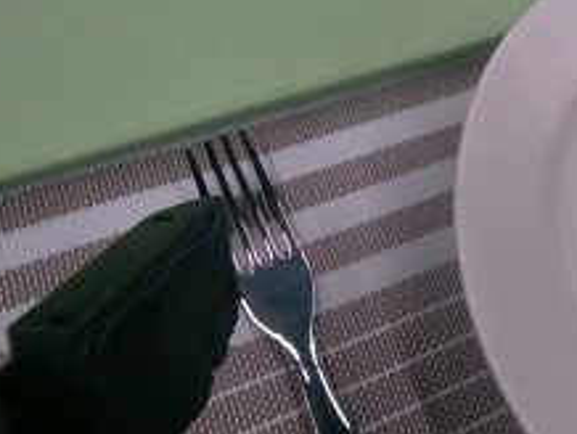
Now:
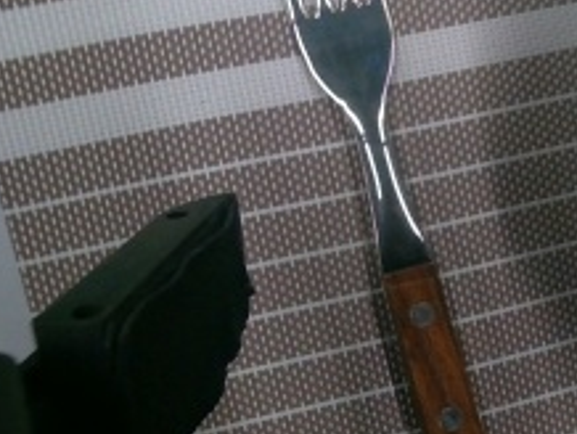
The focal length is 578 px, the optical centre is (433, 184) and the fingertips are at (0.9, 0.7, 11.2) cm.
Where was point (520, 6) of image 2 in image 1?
[406, 237]
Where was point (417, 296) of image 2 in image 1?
out of view
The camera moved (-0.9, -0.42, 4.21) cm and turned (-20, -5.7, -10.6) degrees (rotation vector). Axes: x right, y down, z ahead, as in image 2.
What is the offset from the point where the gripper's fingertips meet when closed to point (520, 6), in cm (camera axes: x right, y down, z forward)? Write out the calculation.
Same point in image 1: (406, 237)
Lens distortion: small
Without the rotation = (406, 237) rotated by (20, 5.7, 10.6) degrees = (474, 32)
Parallax in x = 474 - 520 = -46 px
Pixels from centre = 474 - 433 = 41 px
Depth = (focal length · move right - pixels from centre · move ahead) / parallax = (578 · (-0.9) - 41 · 4.21) / (-46) = (-520.2 - 172.61) / (-46) = -692.81 / (-46) = 15.1 cm
Right of the camera = (x - centre x) · depth / focal length = (520 - 433) · 15.1 / 578 = 2.3 cm
Down from the camera = (y - centre y) · depth / focal length = (6 - 184) · 15.1 / 578 = -4.7 cm
From the fingertips = (right, down, depth) - fingertips = (2.3, -4.7, 15.1) - (0.9, 0.7, 11.2) = (1.4, -5.4, 3.9) cm
Would closing now pinch that exact spot? no
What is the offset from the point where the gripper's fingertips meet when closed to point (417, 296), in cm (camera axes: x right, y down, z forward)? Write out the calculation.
Same point in image 1: out of view, so can't triangulate
Depth ≈ 13.9 cm
Right of the camera = (x - centre x) · depth / focal length = (417 - 433) · 13.9 / 578 = -0.4 cm
Down from the camera = (y - centre y) · depth / focal length = (296 - 184) · 13.9 / 578 = 2.7 cm
From the fingertips = (right, down, depth) - fingertips = (-0.4, 2.7, 13.9) - (0.9, 0.7, 11.2) = (-1.3, 2.0, 2.7) cm
Would closing now pinch that exact spot? no
